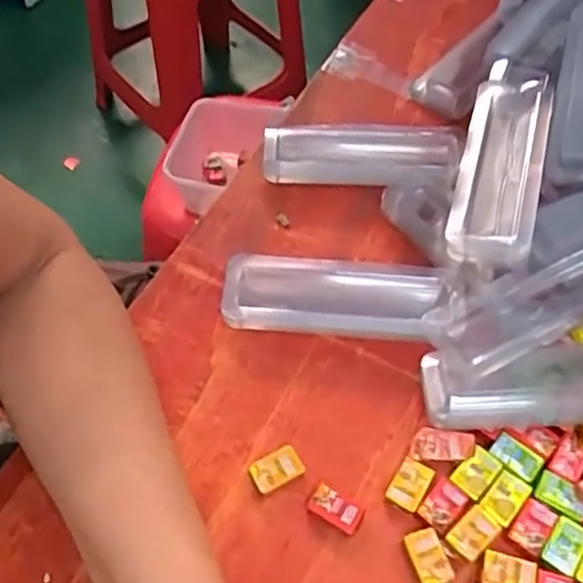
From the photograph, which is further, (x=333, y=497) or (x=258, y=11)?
(x=258, y=11)

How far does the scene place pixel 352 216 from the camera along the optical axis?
43.1 cm

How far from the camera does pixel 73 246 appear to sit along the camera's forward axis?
331mm

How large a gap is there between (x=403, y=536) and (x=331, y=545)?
3.6cm

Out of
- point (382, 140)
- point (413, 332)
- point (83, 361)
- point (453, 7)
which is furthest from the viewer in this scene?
point (453, 7)

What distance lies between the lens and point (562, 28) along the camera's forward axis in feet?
1.620

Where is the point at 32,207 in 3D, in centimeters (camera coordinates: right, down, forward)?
(-12.9, -4.2, 32.4)

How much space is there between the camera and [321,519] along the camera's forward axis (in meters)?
0.328

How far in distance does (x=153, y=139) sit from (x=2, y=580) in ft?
3.416

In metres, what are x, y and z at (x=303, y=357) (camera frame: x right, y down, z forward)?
(0.007, 0.038, 0.381)

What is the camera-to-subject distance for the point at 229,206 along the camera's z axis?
0.442m

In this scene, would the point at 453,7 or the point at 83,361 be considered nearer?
the point at 83,361

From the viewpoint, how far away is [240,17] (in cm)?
130.2

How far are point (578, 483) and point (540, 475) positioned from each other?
1.8 centimetres

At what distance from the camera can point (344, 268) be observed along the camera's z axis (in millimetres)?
391

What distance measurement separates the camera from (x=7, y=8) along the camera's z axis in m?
1.429

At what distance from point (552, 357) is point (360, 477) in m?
0.127

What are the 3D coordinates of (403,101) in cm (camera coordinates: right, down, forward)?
(8.5, -14.5, 50.4)

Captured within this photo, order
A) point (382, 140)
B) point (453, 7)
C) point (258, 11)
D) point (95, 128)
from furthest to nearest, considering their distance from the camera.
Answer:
point (95, 128) → point (258, 11) → point (453, 7) → point (382, 140)

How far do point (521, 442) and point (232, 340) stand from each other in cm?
17.0

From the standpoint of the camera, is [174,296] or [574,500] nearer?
[574,500]

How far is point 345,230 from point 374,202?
1.06 inches

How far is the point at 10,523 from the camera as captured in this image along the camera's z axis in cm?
32.3
